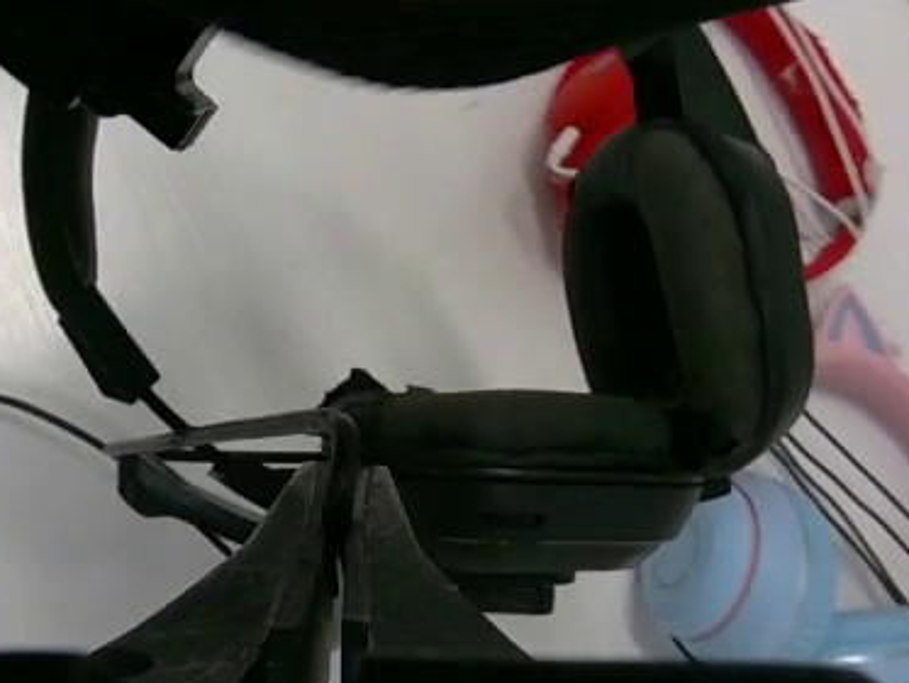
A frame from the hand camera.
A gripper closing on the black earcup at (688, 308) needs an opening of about 6.2 cm.
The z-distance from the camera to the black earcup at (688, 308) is 22.7 cm.
